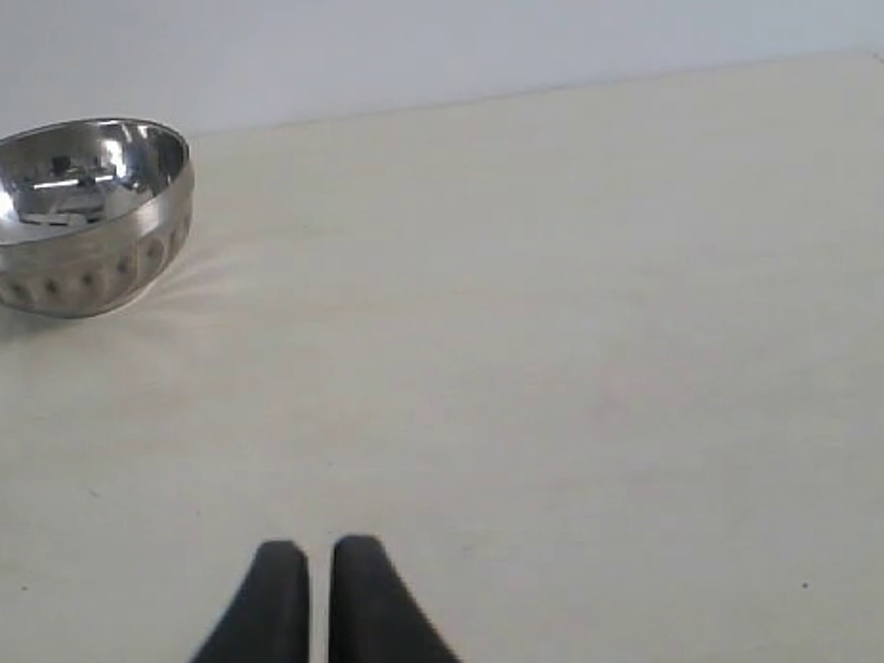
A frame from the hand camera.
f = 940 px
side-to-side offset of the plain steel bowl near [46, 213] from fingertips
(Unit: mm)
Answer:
left: 143 millimetres
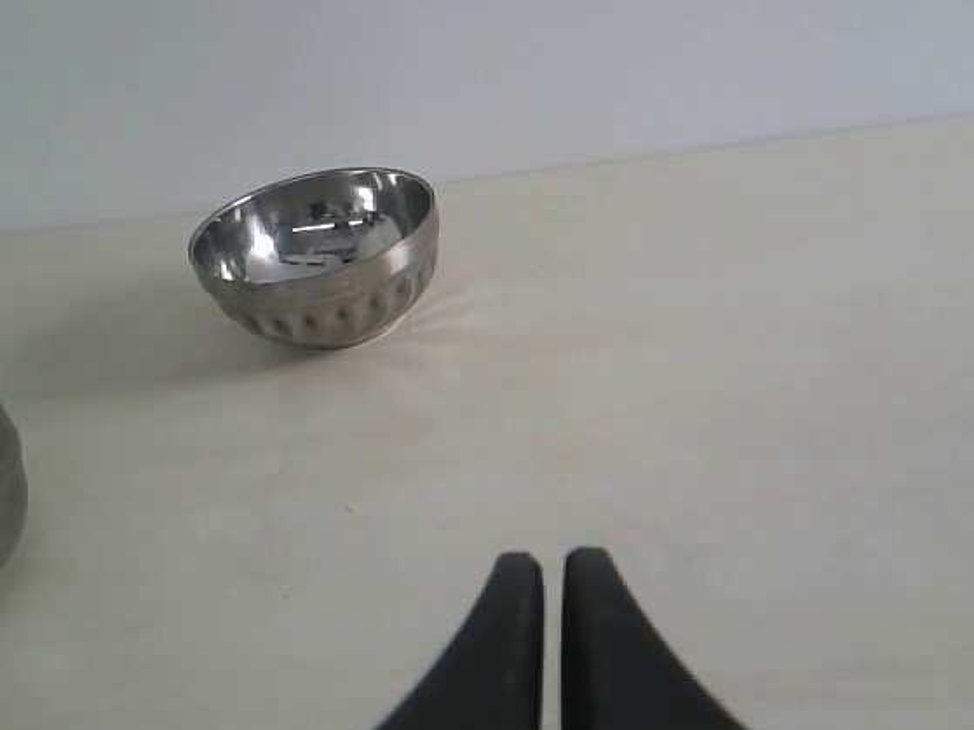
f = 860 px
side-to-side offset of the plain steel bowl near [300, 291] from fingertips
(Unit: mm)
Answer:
left: 121 millimetres
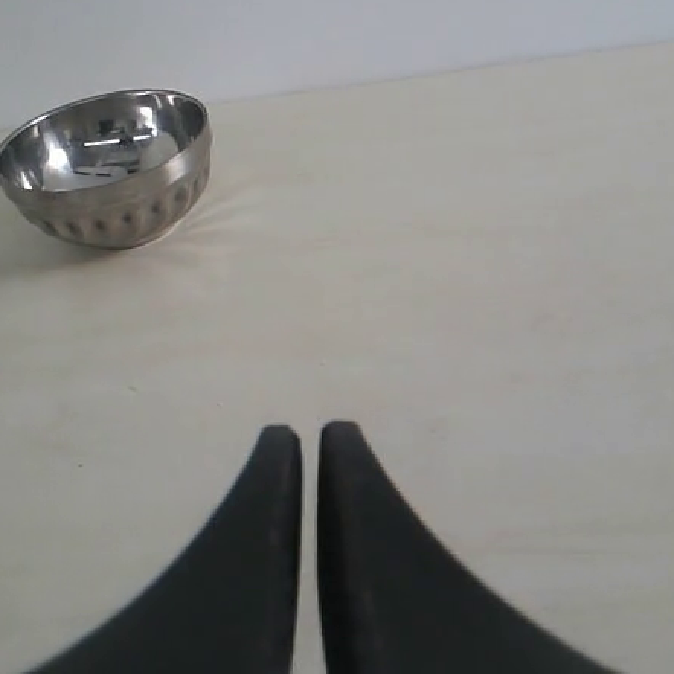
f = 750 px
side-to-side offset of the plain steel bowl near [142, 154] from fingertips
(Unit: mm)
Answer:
left: 110 millimetres
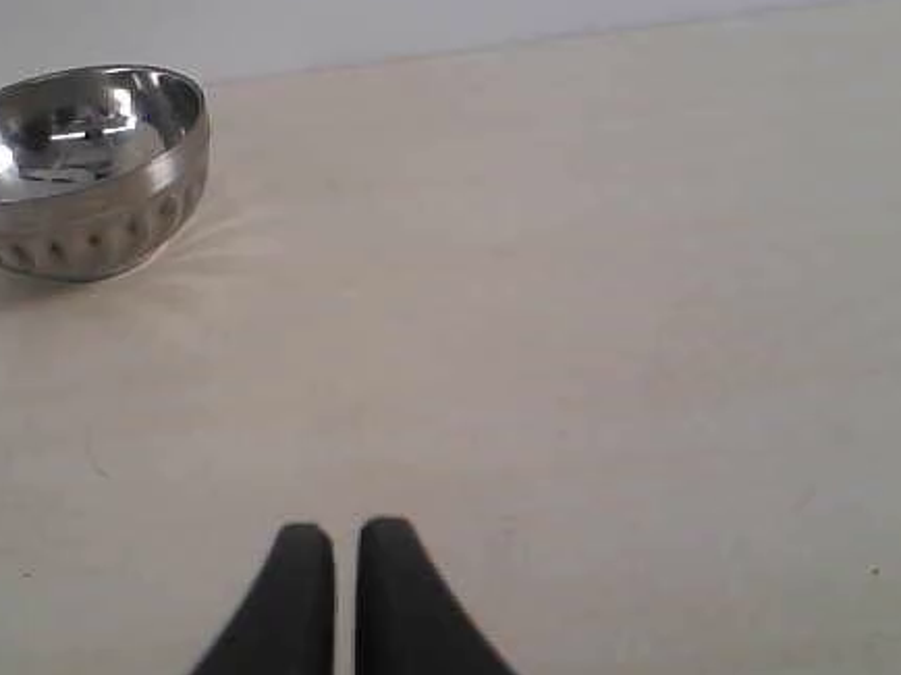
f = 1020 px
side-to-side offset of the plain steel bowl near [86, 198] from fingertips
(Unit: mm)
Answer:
left: 104 millimetres
